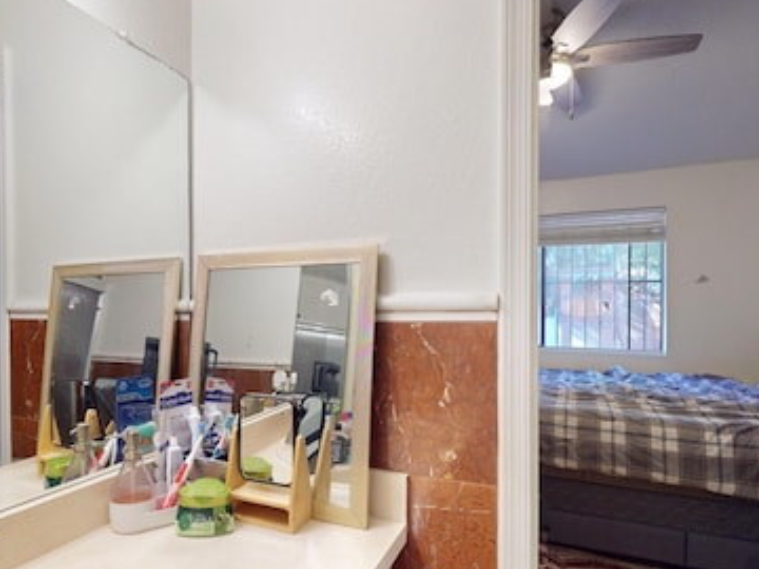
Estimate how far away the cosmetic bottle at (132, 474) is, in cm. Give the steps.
Edges: (137, 430), (126, 534)
Real span across the view ≈ 19.4 cm
Span in pixels = √((137 - 126)² + (534 - 430)²) = 105 px
Focal length ≈ 500 px
Depth = focal length · real span / span in pixels = 500 · 19.4 / 105 = 92.4 cm
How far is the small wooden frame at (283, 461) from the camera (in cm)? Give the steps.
Edges: (281, 403), (281, 532)
Real span across the view ≈ 24.6 cm
Span in pixels = 532 - 403 = 129 px
Depth = focal length · real span / span in pixels = 500 · 24.6 / 129 = 95.3 cm
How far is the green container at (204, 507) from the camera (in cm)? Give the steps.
Edges: (206, 477), (206, 537)
Real span across the view ≈ 10.9 cm
Span in pixels = 537 - 477 = 60 px
Depth = focal length · real span / span in pixels = 500 · 10.9 / 60 = 90.8 cm
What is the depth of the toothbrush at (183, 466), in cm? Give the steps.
Edges: (202, 432), (166, 508)
Real span across the view ≈ 16.6 cm
Span in pixels = √((202 - 166)² + (508 - 432)²) = 84 px
Depth = focal length · real span / span in pixels = 500 · 16.6 / 84 = 98.8 cm
